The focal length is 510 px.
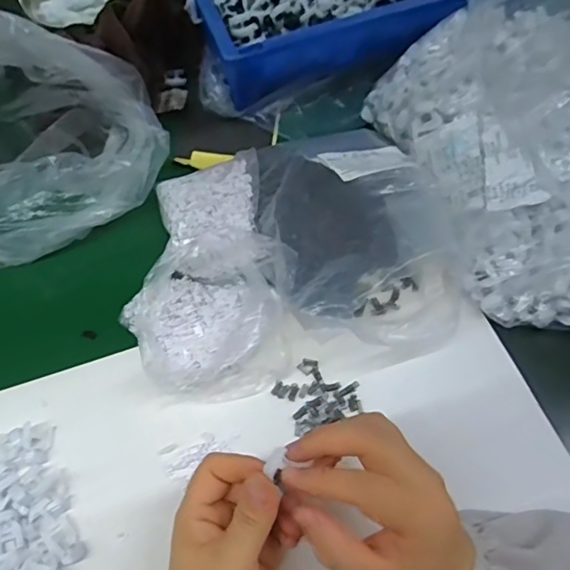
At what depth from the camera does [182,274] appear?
0.445 meters

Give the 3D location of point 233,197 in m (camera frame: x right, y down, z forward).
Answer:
(-0.047, -0.068, 0.444)

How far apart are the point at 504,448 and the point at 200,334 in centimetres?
26.2

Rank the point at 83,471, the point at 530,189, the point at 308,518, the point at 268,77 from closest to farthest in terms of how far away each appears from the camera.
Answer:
the point at 308,518, the point at 83,471, the point at 530,189, the point at 268,77

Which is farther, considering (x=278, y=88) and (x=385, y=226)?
(x=278, y=88)

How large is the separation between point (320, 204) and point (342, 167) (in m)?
0.037

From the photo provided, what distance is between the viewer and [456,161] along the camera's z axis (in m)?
0.435

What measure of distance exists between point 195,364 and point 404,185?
8.36 inches

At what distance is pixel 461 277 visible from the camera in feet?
1.421

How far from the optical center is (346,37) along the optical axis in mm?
564

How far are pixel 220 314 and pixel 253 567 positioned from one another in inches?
8.48

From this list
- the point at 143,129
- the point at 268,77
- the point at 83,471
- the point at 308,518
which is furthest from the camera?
the point at 268,77

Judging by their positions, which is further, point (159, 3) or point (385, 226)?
point (159, 3)

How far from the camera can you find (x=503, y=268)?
0.422m

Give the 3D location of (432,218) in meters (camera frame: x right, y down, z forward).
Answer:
(0.108, -0.046, 0.439)

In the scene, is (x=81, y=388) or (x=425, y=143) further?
(x=425, y=143)

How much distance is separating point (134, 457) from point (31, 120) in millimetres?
346

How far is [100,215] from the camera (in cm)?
44.6

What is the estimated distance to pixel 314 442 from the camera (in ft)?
0.882

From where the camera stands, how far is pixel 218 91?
545 mm

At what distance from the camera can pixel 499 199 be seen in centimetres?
41.8

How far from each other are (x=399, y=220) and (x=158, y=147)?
21.0 cm

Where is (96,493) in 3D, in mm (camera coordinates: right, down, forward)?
(-136, 150, 334)
